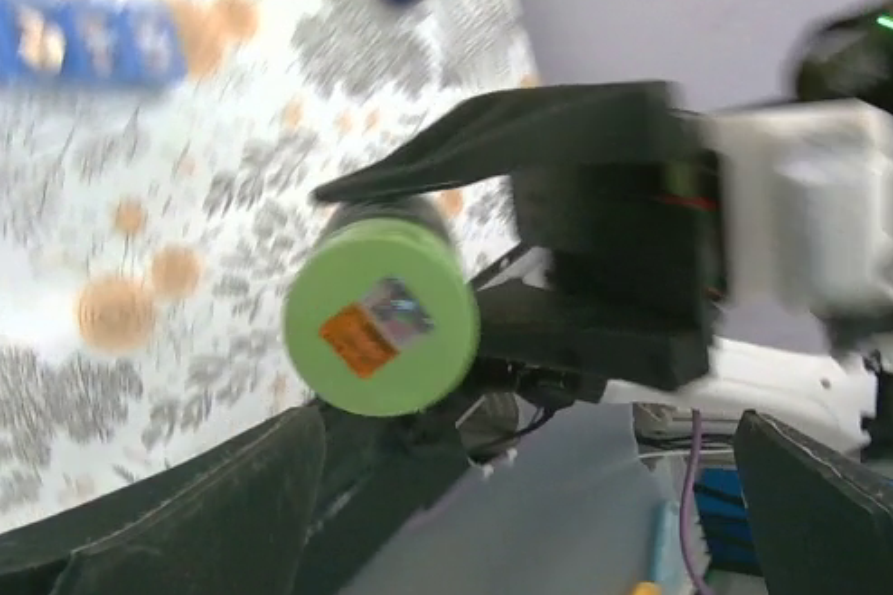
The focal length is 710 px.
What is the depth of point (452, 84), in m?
0.619
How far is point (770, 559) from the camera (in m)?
0.127
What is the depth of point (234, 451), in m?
0.114
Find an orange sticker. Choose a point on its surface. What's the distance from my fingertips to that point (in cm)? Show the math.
Where the fingertips would meet: pixel (528, 427), depth ≈ 14.9 cm
Orange sticker: pixel (351, 333), depth ≈ 18.2 cm
Ahead = object depth − fingertip depth = 18.2 − 14.9 = 3.3 cm
Right of the fingertips ≈ -4.6 cm
Down from the fingertips ≈ -2.0 cm
Distance = √(ahead² + right² + down²) = √(3.3² + (-4.6)² + (-2.0)²) = 6.0 cm
